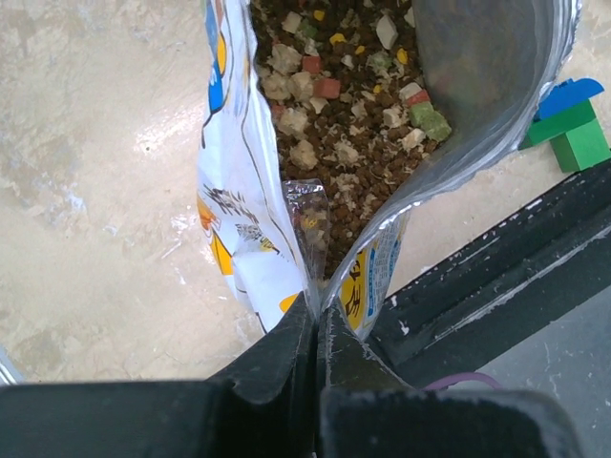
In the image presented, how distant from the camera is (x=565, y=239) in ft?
1.253

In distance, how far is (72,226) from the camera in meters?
0.432

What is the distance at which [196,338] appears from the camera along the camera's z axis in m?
0.427

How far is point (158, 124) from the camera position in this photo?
0.419 meters

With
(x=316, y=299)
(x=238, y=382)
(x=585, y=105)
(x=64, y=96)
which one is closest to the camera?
(x=238, y=382)

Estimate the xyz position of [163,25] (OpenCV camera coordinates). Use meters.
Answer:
(-0.137, -0.199, 0.413)

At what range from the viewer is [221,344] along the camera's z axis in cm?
42.5

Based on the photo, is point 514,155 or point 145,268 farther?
point 145,268

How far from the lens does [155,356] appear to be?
1.416 feet

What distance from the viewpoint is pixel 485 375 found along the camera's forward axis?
39.1 cm

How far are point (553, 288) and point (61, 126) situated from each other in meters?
0.514

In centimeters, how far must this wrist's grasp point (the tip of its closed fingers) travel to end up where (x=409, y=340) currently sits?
28.5

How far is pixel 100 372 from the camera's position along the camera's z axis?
1.438 feet

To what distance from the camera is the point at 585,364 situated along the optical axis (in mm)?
383

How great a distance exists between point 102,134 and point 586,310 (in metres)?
0.512

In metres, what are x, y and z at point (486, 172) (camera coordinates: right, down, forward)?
(0.179, -0.056, 0.391)

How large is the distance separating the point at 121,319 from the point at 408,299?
0.291m

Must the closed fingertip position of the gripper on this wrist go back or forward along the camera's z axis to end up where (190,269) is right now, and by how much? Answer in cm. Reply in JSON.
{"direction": "forward", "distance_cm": 27.5}

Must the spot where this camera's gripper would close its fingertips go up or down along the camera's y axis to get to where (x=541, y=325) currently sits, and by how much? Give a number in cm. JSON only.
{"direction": "down", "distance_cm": 7.1}

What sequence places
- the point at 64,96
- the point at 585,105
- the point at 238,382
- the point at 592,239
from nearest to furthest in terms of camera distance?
the point at 238,382, the point at 585,105, the point at 592,239, the point at 64,96

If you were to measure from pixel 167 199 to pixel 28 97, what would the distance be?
171mm

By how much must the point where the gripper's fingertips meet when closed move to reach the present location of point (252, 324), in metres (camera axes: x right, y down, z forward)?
(-0.058, 0.071, 0.272)

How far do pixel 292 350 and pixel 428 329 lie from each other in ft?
1.117

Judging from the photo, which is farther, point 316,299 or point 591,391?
point 591,391

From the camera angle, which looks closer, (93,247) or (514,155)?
(514,155)

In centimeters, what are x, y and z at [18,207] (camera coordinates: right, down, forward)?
(-28.7, -2.1, 43.7)

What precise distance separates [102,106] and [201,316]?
0.230 meters
